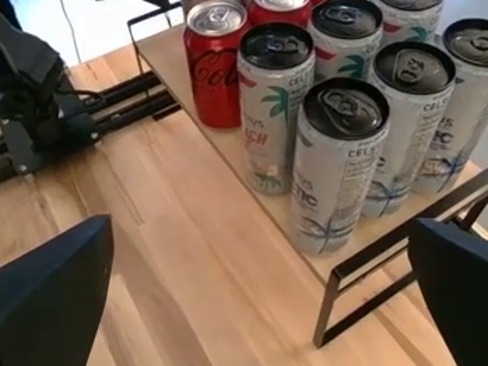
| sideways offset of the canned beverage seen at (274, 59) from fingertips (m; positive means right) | 0.021 |
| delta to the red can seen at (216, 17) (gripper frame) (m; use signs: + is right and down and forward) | -0.024, -0.030, 0.333 |
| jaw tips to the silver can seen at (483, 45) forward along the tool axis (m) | 0.230 |
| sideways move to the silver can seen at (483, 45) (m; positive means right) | 0.167 |
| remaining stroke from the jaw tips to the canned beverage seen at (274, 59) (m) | 0.230 |
